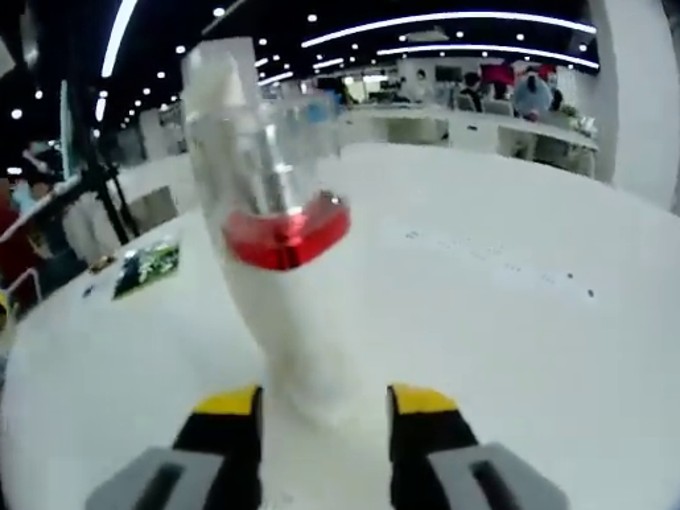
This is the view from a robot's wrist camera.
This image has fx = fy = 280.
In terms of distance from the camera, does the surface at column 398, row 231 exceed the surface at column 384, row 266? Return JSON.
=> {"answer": true}
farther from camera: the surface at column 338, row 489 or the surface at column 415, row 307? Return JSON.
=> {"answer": "surface at column 415, row 307"}
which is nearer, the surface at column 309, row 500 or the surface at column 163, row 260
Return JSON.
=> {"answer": "surface at column 309, row 500"}
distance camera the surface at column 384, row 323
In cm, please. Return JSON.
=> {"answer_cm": 26.2}
